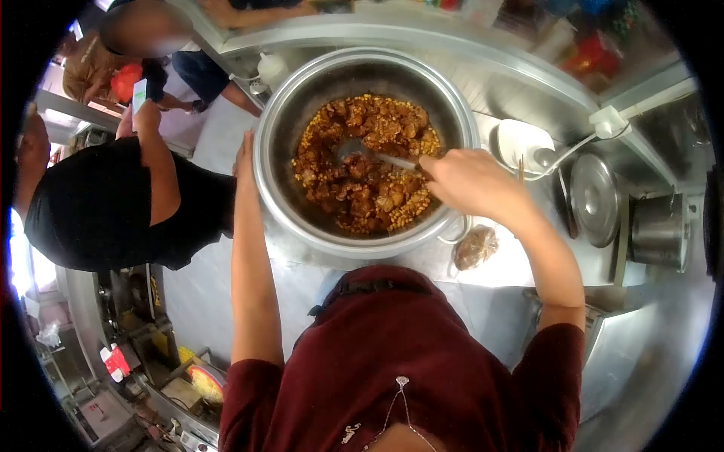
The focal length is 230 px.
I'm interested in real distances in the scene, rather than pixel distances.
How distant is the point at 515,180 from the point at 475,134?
167mm

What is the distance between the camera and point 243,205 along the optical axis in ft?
1.121

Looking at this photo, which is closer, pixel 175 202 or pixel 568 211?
pixel 175 202

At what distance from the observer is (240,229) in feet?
1.092

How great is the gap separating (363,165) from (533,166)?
0.518 meters

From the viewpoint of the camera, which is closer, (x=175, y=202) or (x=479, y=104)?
(x=175, y=202)

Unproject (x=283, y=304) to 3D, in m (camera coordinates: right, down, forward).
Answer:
(-0.481, 0.461, 1.208)

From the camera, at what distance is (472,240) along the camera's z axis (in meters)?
0.555

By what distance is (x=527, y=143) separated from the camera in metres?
0.550

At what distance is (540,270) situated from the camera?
0.690ft

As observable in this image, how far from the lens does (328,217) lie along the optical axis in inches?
18.69

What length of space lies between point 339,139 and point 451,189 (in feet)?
1.058

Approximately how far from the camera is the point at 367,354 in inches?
8.57

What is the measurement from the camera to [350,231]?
1.485 ft

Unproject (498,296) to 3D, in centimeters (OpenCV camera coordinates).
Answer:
(90.6, 50.3, 136.6)

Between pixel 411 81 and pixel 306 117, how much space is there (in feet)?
0.773

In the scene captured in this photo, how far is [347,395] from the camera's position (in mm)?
174

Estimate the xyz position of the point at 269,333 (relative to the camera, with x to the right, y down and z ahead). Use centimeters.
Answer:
(-13.8, 15.4, 27.8)

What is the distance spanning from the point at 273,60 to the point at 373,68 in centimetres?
21.9

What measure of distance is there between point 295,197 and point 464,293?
51.01 inches
